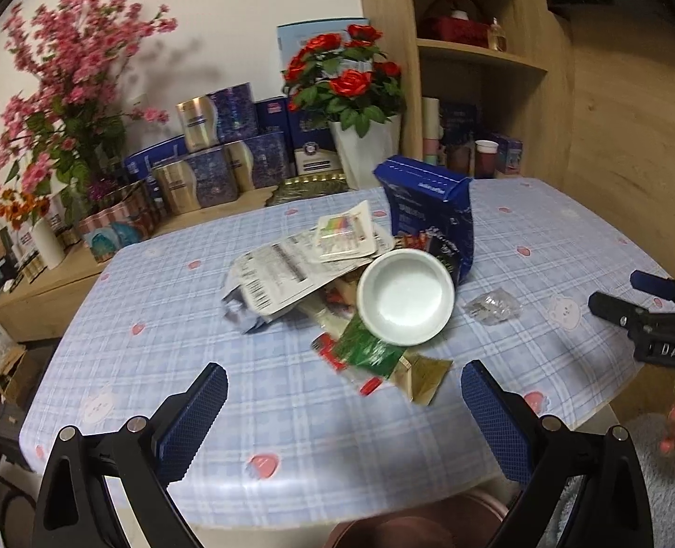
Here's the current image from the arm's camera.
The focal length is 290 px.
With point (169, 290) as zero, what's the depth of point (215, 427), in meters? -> around -0.188 m
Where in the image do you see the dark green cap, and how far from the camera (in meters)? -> not visible
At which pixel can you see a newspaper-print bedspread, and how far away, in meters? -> not visible
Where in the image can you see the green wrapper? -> (367, 349)
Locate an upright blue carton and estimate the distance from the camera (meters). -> (431, 213), 0.315 m
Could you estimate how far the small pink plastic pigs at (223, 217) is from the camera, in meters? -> can't see any small pink plastic pigs
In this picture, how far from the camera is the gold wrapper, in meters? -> around 0.239 m
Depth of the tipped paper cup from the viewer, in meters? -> around 0.275 m
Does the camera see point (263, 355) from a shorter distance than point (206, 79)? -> yes
